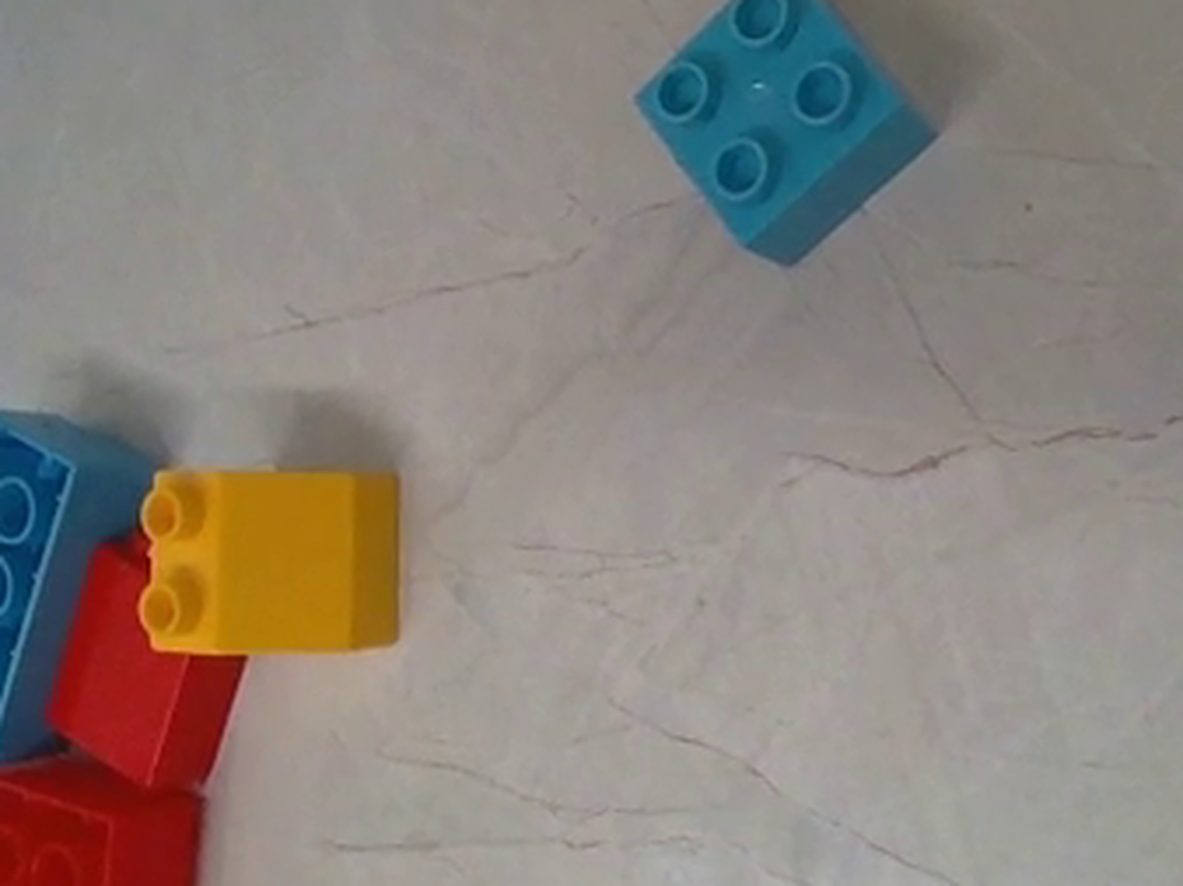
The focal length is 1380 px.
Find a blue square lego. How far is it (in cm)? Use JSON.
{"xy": [778, 113], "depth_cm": 20.2}
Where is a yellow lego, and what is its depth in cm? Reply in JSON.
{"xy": [274, 562], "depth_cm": 23.7}
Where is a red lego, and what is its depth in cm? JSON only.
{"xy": [64, 859], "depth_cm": 25.8}
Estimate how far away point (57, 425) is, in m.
0.276
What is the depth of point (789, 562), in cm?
22.0
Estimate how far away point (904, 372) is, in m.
0.213
